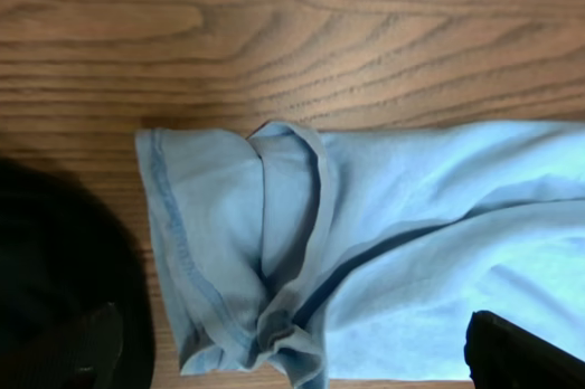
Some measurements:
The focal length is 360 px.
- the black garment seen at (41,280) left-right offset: 13 centimetres left.
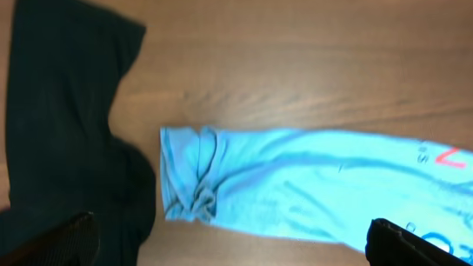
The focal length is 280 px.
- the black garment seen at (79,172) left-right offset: 23 centimetres left.
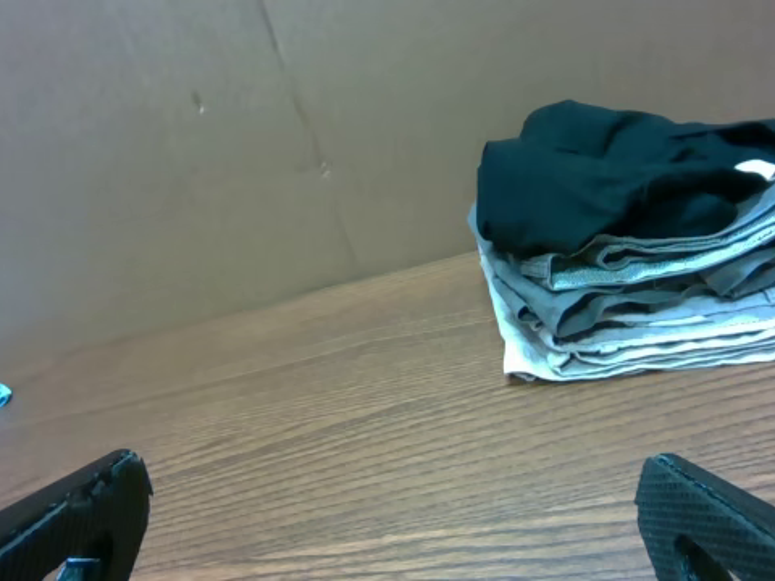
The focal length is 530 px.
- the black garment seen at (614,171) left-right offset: 15 centimetres right.
